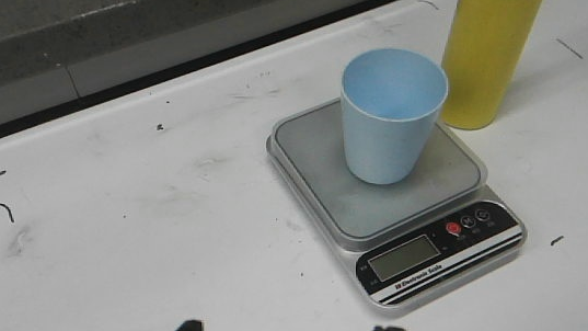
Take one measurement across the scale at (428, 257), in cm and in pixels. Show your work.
True size ≈ 14.7 cm
Edges: (325, 237), (464, 144)
Size in pixels = √((464 − 325)² + (237 − 144)²) = 167 px
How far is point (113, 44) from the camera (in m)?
0.501
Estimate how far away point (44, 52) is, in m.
0.475
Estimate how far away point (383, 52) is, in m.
0.400
